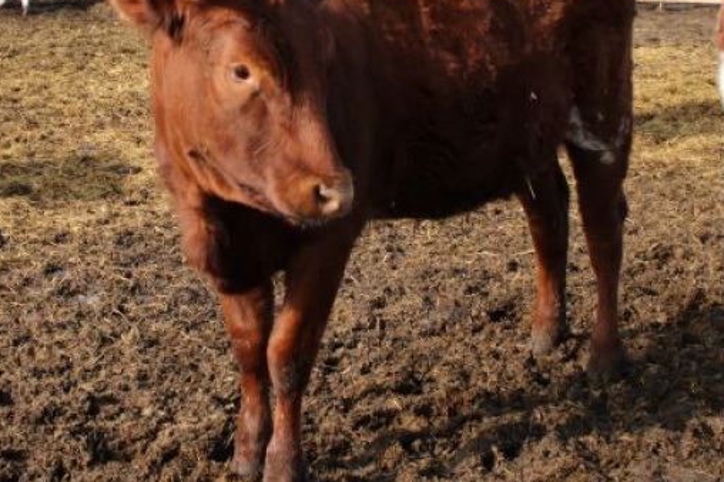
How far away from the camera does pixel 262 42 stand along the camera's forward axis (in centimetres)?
367

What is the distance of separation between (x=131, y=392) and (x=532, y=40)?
2011mm

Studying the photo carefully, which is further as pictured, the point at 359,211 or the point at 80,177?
the point at 80,177

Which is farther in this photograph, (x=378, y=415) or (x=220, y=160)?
(x=378, y=415)

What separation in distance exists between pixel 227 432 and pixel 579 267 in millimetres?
2498

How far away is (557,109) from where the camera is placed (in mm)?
5113

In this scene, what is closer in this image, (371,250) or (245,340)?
(245,340)

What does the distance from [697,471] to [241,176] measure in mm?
1916

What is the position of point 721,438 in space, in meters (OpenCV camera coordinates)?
(1.23, 0.67, 4.88)

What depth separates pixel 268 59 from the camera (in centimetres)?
365

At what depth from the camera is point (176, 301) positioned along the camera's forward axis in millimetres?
6311

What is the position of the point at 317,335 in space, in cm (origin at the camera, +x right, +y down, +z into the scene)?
(-14, 29, 430)

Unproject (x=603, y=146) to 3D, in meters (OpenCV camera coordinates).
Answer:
(0.94, -0.37, 5.40)

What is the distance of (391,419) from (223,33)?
1869 millimetres

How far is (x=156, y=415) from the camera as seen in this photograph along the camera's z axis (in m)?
5.04

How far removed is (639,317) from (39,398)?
2639 mm

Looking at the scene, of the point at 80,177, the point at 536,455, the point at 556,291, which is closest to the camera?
the point at 536,455

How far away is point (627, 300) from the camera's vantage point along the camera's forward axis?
637 cm

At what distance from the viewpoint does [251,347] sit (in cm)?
445

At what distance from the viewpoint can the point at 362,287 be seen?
257 inches

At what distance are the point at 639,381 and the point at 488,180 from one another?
1084 mm

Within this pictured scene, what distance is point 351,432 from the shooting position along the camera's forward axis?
4910mm

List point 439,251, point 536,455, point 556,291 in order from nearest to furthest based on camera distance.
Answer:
point 536,455
point 556,291
point 439,251
